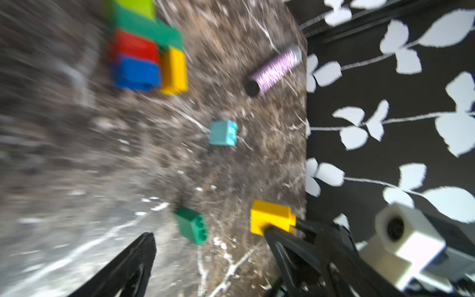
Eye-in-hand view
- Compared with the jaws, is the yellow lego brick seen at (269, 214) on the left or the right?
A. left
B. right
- B
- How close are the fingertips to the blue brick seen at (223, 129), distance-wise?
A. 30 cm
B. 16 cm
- B
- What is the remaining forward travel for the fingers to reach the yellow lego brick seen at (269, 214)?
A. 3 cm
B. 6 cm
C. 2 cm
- B
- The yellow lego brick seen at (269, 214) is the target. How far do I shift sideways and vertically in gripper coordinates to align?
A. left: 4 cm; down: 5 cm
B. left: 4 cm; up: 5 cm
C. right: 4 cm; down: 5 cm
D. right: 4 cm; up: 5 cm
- C
